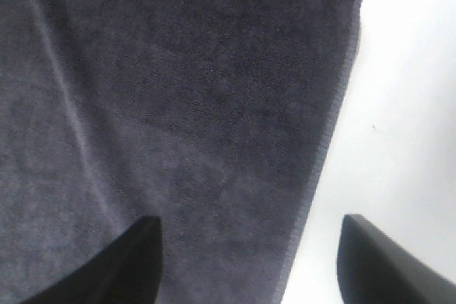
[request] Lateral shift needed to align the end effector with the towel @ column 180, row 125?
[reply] Left 39 millimetres
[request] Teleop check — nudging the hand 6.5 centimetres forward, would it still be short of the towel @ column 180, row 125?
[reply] Yes
